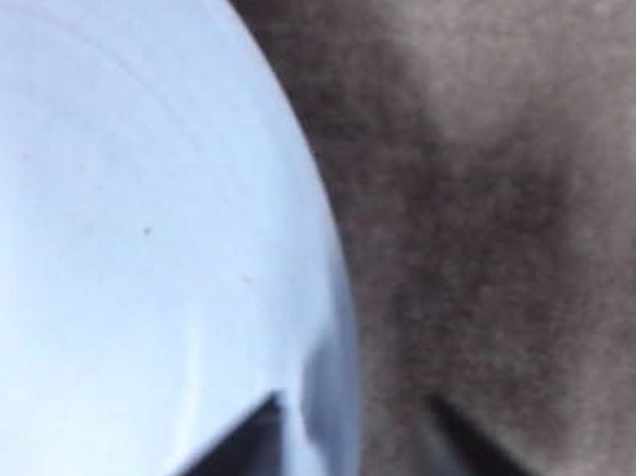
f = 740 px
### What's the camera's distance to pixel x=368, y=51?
13.3 centimetres

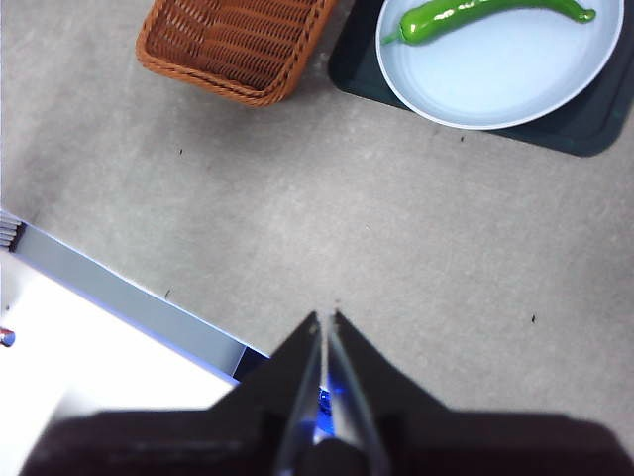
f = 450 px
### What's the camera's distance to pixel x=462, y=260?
38.2 centimetres

